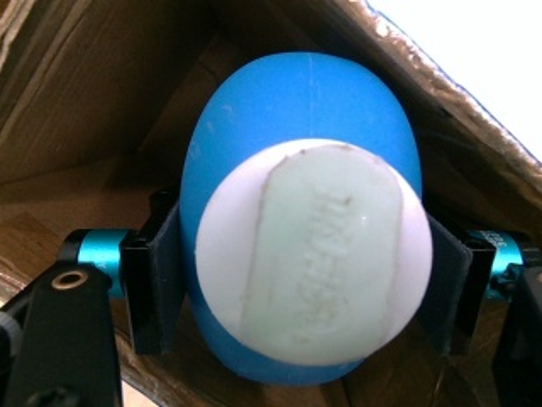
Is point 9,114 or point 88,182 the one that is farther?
point 88,182

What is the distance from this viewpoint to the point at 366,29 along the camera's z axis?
0.073m

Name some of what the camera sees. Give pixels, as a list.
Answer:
- blue egg (297, 109)

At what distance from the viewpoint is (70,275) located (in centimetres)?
6.9

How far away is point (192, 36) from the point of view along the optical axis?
0.609 ft

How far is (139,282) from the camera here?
0.247 feet

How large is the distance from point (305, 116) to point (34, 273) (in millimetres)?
74

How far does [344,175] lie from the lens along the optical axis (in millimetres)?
61

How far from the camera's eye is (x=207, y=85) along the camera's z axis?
227 mm

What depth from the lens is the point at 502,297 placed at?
0.080 m

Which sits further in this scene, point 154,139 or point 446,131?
point 154,139

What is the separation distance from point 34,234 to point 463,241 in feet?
0.361

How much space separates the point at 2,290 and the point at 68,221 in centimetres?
4.7

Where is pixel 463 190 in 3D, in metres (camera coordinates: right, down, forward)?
(0.049, -0.003, 0.095)

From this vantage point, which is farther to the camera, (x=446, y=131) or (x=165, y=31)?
(x=165, y=31)

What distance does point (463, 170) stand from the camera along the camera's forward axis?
104mm

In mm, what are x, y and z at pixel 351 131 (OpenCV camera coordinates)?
(15, -13, 68)

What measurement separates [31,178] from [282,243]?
10.5 centimetres
